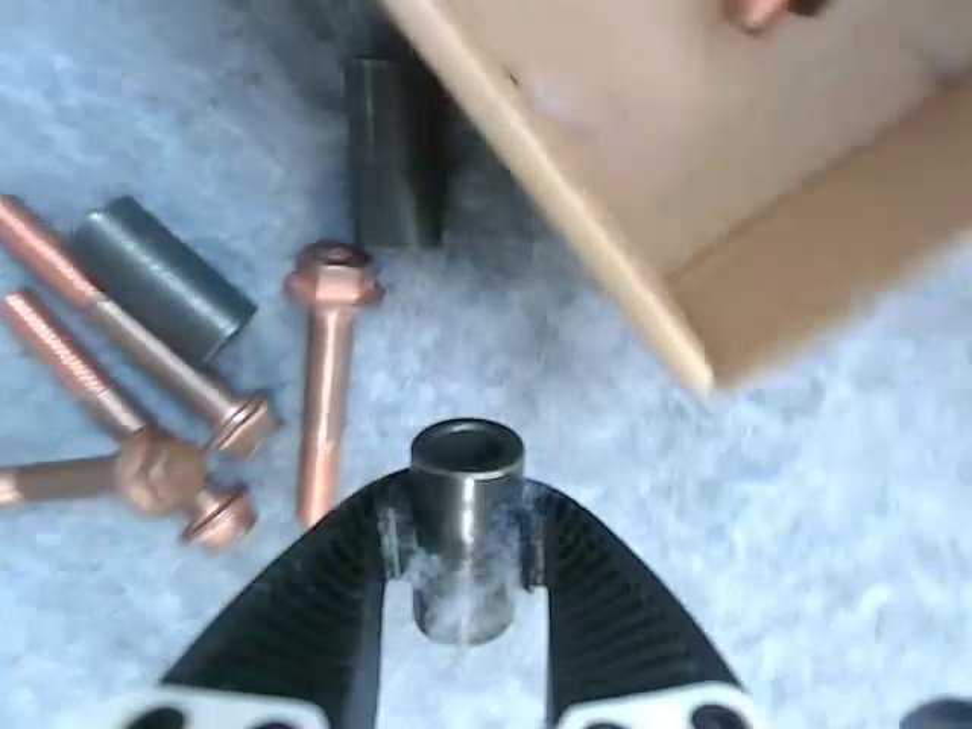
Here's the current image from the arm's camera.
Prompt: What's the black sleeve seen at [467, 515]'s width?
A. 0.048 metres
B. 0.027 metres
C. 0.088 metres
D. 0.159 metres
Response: B. 0.027 metres

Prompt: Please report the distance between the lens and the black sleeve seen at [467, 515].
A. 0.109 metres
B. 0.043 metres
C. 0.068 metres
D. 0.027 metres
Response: A. 0.109 metres

